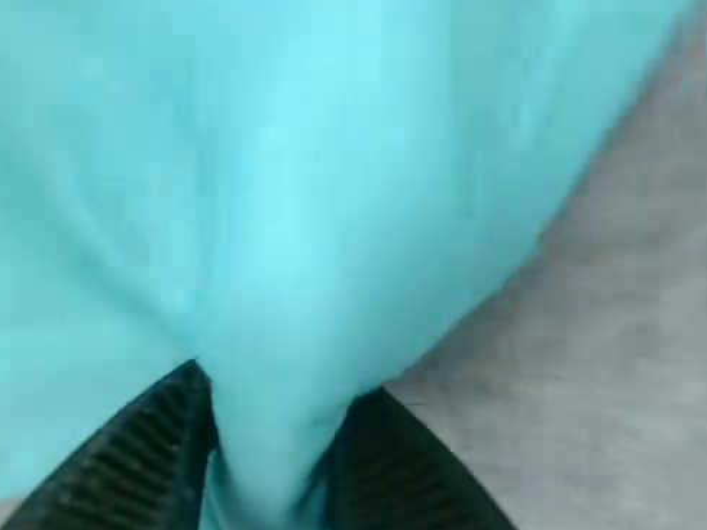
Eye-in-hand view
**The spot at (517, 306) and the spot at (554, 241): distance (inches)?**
Roughly 0.7 in.

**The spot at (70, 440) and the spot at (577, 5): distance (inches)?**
Roughly 5.7 in.

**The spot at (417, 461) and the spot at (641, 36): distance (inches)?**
Roughly 3.3 in.

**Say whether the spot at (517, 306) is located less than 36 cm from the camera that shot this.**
Yes.

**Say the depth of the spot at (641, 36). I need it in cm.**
Roughly 12.1 cm.

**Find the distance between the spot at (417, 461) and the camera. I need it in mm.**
Roughly 100 mm.

